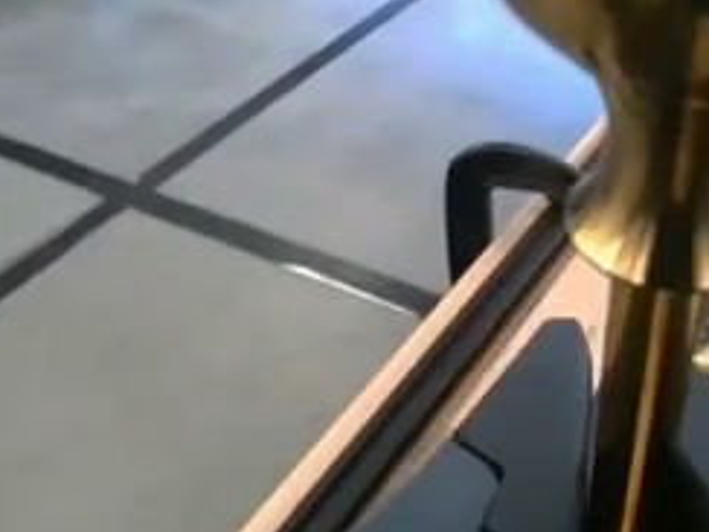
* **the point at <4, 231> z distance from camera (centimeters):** 222
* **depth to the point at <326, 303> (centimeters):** 187
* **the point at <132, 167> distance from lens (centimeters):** 236
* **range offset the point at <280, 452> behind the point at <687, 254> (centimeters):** 154
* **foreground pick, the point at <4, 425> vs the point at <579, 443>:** point at <579, 443>
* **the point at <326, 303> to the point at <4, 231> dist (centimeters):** 80
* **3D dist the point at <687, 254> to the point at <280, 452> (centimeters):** 158
